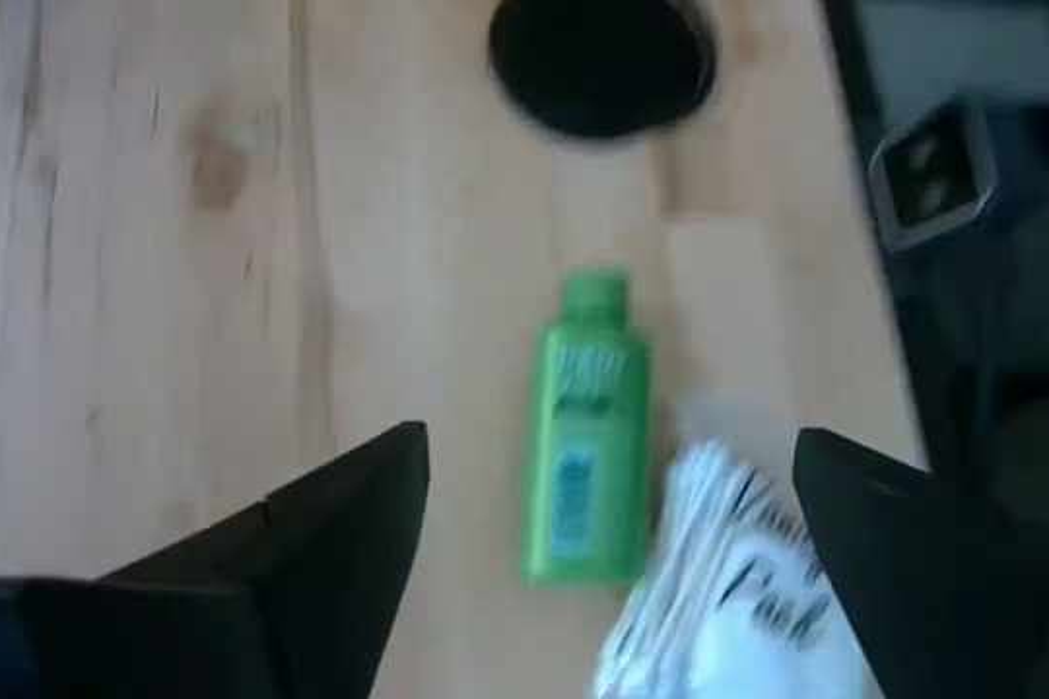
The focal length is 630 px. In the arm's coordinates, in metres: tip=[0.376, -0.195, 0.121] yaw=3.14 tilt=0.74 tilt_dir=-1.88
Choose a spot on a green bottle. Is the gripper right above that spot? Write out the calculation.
Green bottle: at (587, 461)
Where the gripper would land: (503, 520)
Error right in the picture ≈ 0.020 m
Error up in the picture ≈ 0.015 m
Picture right, in the arm's axes = (cos(yaw), sin(yaw)) = (cos(3.14), sin(3.14)) = (-1.000, 0.002)
Picture up, in the arm's axes = (-sin(yaw), cos(yaw)) = (-0.002, -1.000)
Move = error right × picture right + error up × picture up = 0.020 × (-1.000, 0.002) + 0.015 × (-0.002, -1.000) = (-0.020, -0.015) m
Goal = tip + move = (0.376, -0.195) + (-0.020, -0.015) = (0.356, -0.210) m
Length of the move = √((-0.020)² + (-0.015)²) = 0.025 m
Lined up (within 0.02 m)? 0.025 ≥ 0.02, so no
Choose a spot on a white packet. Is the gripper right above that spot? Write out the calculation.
White packet: at (737, 581)
Where the gripper would land: (503, 520)
Error right in the picture ≈ 0.068 m
Error up in the picture ≈ -0.019 m
Picture right, in the arm's axes = (cos(yaw), sin(yaw)) = (cos(3.14), sin(3.14)) = (-1.000, 0.002)
Picture up, in the arm's axes = (-sin(yaw), cos(yaw)) = (-0.002, -1.000)
Move = error right × picture right + error up × picture up = 0.068 × (-1.000, 0.002) + (-0.019) × (-0.002, -1.000) = (-0.068, 0.019) m
Goal = tip + move = (0.376, -0.195) + (-0.068, 0.019) = (0.308, -0.176) m
Length of the move = √((-0.068)² + 0.019²) = 0.071 m
Lined up (within 0.02 m)? 0.071 ≥ 0.02, so no
